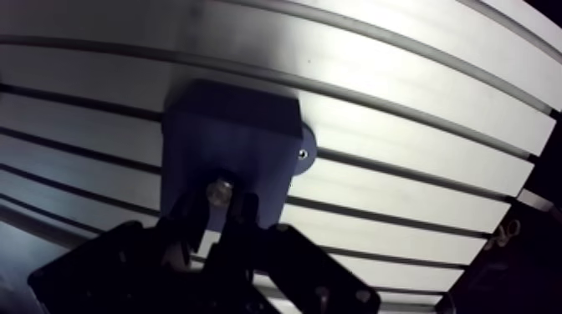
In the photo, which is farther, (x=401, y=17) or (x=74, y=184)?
(x=74, y=184)

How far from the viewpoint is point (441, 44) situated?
0.646 feet

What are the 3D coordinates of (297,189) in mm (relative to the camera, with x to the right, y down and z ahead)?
(16, 20, 265)

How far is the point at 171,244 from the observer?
11.7cm

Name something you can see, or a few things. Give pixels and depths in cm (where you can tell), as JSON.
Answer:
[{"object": "small screw", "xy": [302, 153]}, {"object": "slotted table", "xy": [402, 192], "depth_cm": 26.3}]

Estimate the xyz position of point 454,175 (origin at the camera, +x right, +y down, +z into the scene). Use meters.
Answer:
(0.156, 0.009, 0.252)

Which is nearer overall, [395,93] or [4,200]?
[395,93]

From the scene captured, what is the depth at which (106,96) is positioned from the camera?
22.7 centimetres

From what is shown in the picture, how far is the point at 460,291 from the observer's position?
1.837m

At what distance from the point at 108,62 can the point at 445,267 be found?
391 millimetres

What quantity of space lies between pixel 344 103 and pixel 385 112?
33 millimetres

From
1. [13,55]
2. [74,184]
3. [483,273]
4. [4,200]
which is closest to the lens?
[13,55]

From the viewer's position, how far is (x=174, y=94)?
0.226m

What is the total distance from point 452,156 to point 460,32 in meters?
0.105

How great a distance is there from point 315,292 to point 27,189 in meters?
0.351

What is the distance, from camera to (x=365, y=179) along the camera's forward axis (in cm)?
25.8

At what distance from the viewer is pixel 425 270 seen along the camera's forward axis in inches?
12.48

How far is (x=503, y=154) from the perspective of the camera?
0.239 meters
